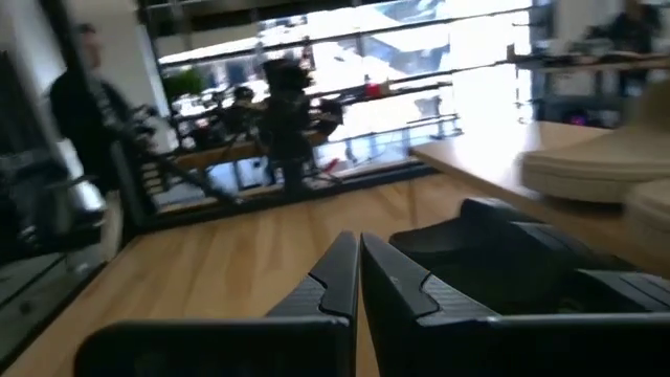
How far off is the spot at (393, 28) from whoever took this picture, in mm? Around 4106mm.
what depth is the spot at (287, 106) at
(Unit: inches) Roughly 22.2in from the viewpoint.
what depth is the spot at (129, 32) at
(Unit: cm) 353.7cm from the camera.
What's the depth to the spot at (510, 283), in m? It's about 0.349m away.
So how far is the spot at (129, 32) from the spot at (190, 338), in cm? 441.4cm
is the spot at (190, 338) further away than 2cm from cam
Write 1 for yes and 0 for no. 1
